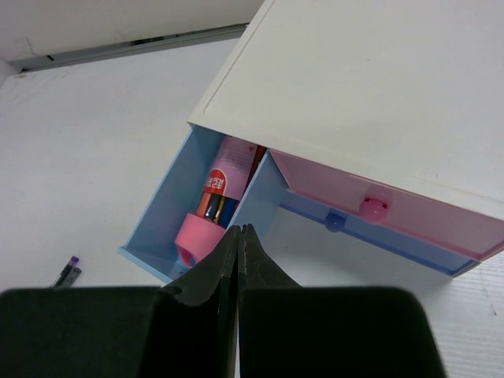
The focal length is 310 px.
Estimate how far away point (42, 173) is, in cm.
53.9
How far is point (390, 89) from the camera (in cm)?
20.3
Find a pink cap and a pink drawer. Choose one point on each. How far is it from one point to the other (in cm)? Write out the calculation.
Pink cap: pixel (198, 236), depth ≈ 24.3 cm
Pink drawer: pixel (466, 232), depth ≈ 18.2 cm
Difference in the image plane ≈ 16.9 cm
Depth difference = 24.3 - 18.2 = 6.1 cm
Distance = √(difference in the image plane² + depth difference²) = √(16.9² + 6.1²) = 18.0 cm
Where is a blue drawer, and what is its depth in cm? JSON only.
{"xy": [150, 247], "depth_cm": 24.4}
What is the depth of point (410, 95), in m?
0.196
